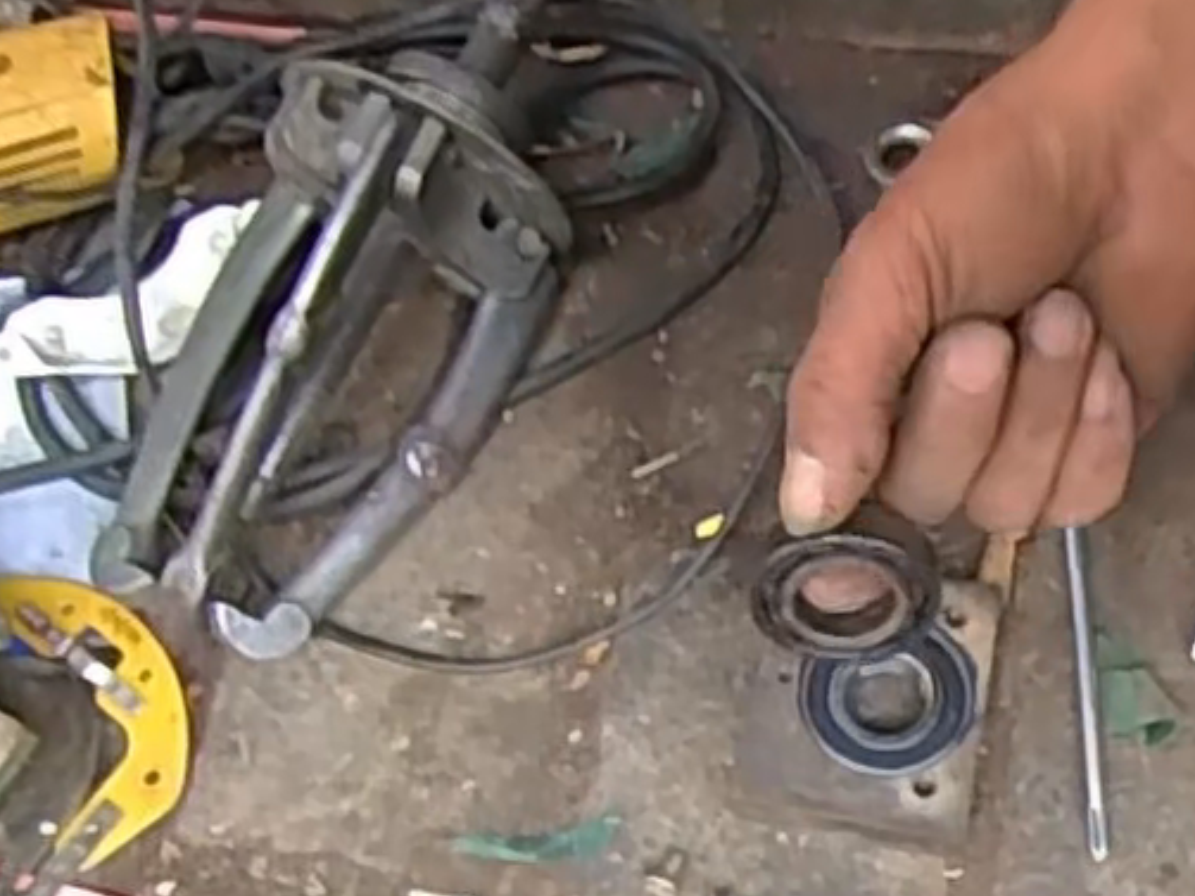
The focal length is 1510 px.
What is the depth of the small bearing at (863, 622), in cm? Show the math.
Edge pixels: (751, 596), (939, 596)
Physical size ≈ 4.6 cm
Apparent size = 939 − 751 = 188 px
Distance = focal length × physical size ÷ apparent size = 1510 × 4.6 ÷ 188 = 36.9 cm
